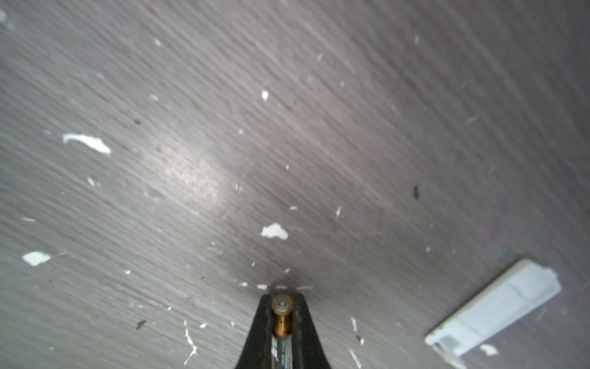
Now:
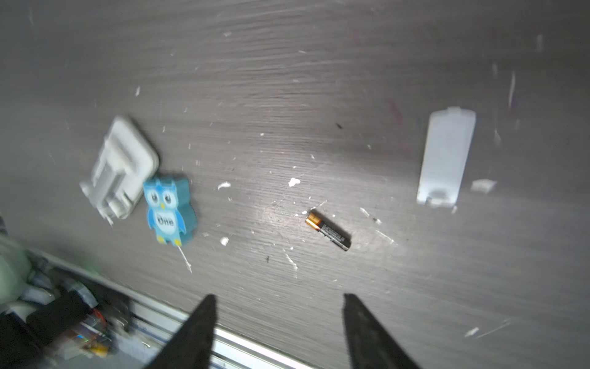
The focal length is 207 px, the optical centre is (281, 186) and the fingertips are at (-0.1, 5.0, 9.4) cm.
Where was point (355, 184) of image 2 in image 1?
[370, 287]
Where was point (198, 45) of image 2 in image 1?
out of view
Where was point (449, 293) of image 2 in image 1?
out of view
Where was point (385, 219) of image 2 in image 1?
[370, 342]
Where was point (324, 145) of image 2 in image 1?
[371, 206]
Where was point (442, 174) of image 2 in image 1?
[469, 327]
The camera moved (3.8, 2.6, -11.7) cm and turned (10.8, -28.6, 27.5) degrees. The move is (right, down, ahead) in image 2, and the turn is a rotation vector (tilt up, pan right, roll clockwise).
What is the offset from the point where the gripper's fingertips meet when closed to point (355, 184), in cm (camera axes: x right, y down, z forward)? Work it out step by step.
Match in image 1: (370, 287)
Lens distortion: small
Corrected for the turn = (370, 287) rotated by (-10.8, 28.6, -27.5) degrees = (670, 290)
Disparity in x = 670 - 355 = 315 px
Pixels from centre = 670 - 281 = 389 px
Depth = (focal length * move right - pixels from centre * move ahead) / disparity = (207 * 3.8 - 389 * (-11.7)) / 315 = (786.6 - (-4551.3)) / 315 = 5337.9 / 315 = 16.9 cm
Right of the camera = (x - centre x) * depth / focal length = (355 - 281) * 16.9 / 207 = 6.0 cm
Down from the camera = (y - centre y) * depth / focal length = (184 - 186) * 16.9 / 207 = -0.2 cm
From the fingertips = (right, down, depth) - fingertips = (6.0, -0.2, 16.9) - (-0.1, 5.0, 9.4) = (6.1, -5.2, 7.5) cm
Between the fingers? no
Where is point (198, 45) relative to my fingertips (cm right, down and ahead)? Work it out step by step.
Match in image 1: out of view, so can't triangulate
Estimated depth ≈ 18.8 cm
Right of the camera ≈ -7.6 cm
Down from the camera ≈ -12.0 cm
From the fingertips = (right, down, depth) - fingertips = (-7.6, -12.0, 18.8) - (-0.1, 5.0, 9.4) = (-7.5, -17.0, 9.4) cm
Between the fingers? no
